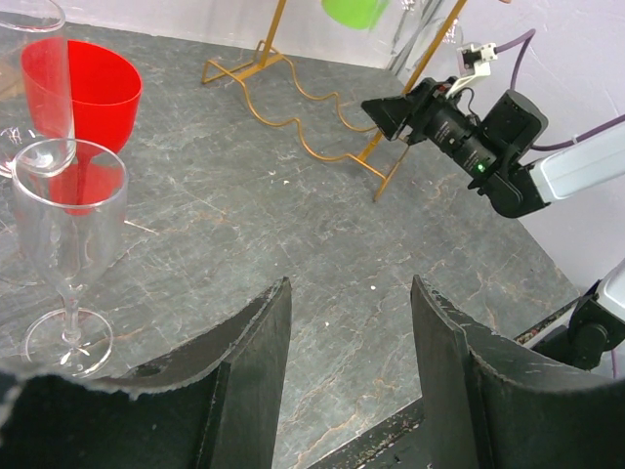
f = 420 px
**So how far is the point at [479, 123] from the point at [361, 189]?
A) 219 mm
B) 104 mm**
A)

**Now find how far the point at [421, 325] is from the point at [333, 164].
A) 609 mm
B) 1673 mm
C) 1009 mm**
A)

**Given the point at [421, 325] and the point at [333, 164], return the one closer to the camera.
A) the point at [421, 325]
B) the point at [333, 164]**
A)

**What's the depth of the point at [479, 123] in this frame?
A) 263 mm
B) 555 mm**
B)

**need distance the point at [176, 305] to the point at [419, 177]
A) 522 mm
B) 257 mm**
A)

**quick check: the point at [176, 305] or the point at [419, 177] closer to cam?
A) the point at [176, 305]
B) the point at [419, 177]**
A)

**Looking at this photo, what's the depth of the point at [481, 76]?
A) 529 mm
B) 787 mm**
A)

